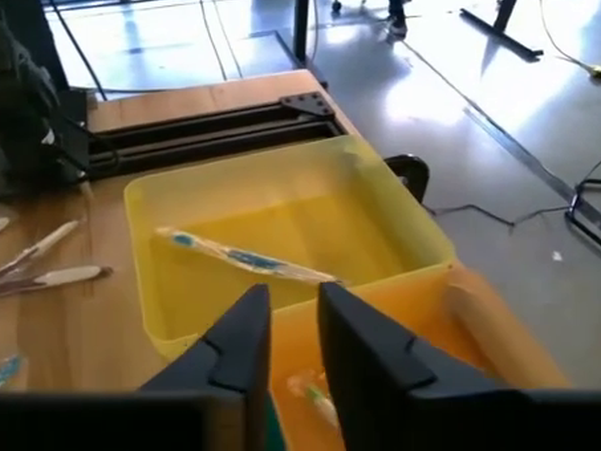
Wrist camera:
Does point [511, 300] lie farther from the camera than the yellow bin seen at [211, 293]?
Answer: Yep.
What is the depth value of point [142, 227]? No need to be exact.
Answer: 0.41 m.
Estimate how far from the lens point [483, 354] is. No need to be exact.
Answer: 0.36 m.
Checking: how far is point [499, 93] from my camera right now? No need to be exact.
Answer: 2.43 m.
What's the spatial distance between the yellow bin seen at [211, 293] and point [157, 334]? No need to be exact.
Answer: 0.08 m.
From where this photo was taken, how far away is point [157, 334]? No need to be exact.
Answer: 0.33 m.
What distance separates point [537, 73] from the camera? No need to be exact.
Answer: 2.61 m.
